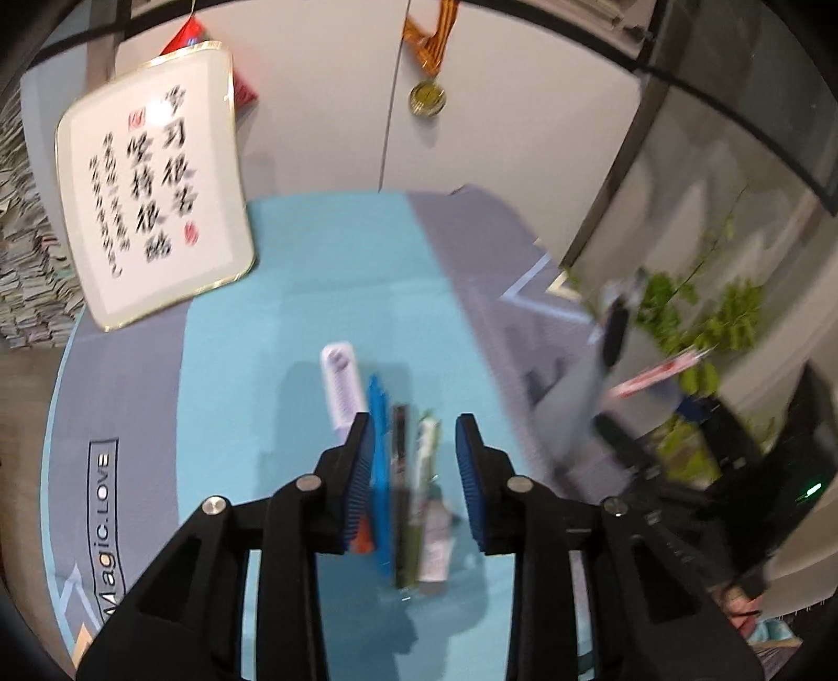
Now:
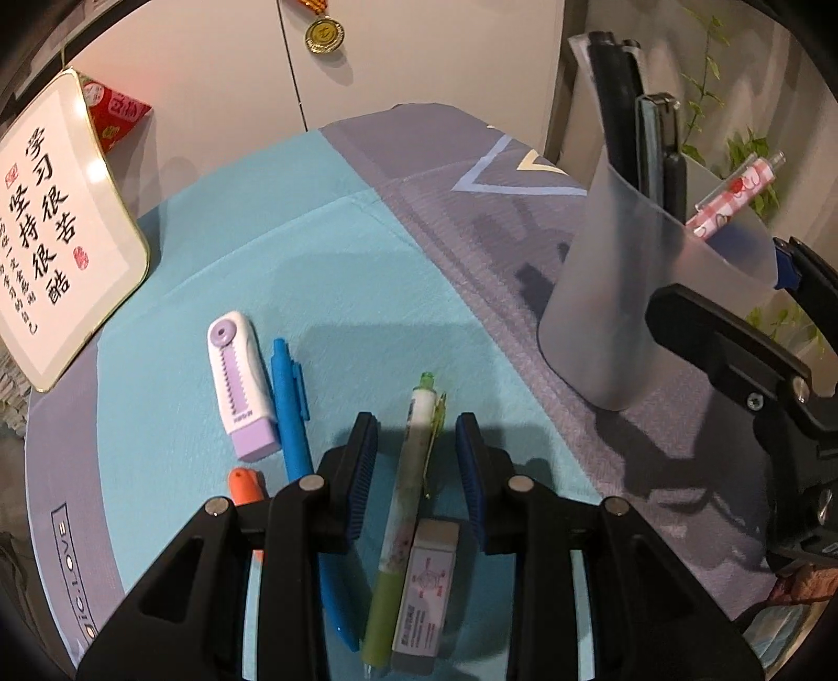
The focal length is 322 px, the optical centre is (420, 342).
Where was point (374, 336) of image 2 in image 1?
[436, 390]
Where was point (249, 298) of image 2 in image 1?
[343, 336]
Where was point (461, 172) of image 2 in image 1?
[509, 283]
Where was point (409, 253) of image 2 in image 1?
[465, 340]
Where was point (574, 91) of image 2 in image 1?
[613, 200]
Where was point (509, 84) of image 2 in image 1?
[558, 185]
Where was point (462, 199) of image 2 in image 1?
[504, 307]
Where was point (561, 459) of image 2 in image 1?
hidden
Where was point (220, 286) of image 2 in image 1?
[323, 315]
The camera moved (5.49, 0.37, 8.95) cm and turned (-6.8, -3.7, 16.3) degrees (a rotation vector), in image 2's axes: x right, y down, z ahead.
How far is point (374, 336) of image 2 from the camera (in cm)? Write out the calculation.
In image 1: (436, 390)
Lens distortion: small
With the camera's turn undone = (436, 390) rotated by (6.8, 3.7, -16.3) degrees = (464, 343)
Parallax in x = 464 − 374 = 90 px
Pixels from centre = 464 − 420 = 44 px
Depth = (focal length × move right − pixels from centre × move ahead) / parallax = (322 × 5.49 − 44 × 8.95) / 90 = (1767.78 − 393.8) / 90 = 1373.98 / 90 = 15.3 cm
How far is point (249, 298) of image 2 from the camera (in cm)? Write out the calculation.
In image 1: (343, 336)
Lens distortion: too large to triangulate
Depth by eye ≈ 16.8 cm
